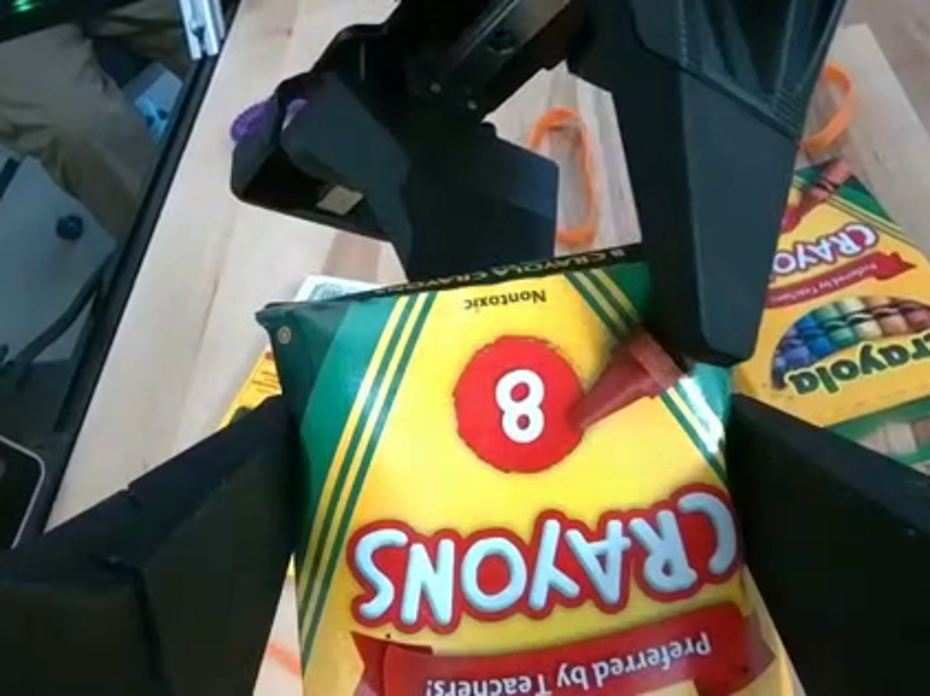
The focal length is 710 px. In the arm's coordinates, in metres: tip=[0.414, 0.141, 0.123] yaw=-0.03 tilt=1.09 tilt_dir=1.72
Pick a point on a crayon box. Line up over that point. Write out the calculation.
Crayon box: at (518, 465)
Spot straight below the gripper: (524, 416)
Error right in the picture ≈ 0.001 m
Error up in the picture ≈ -0.014 m
Picture right, in the arm's axes = (cos(yaw), sin(yaw)) = (cos(-0.03), sin(-0.03)) = (1.000, -0.030)
Picture up, in the arm's axes = (-sin(yaw), cos(yaw)) = (0.030, 1.000)
Move = error right × picture right + error up × picture up = 0.001 × (1.000, -0.030) + (-0.014) × (0.030, 1.000) = (0.001, -0.014) m
New position = tip + move = (0.414, 0.141) + (0.001, -0.014) = (0.415, 0.127) m
Length of the move = √(0.001² + (-0.014)²) = 0.014 m
Lined up before moving (within 0.02 m)? 0.014 < 0.02, so yes
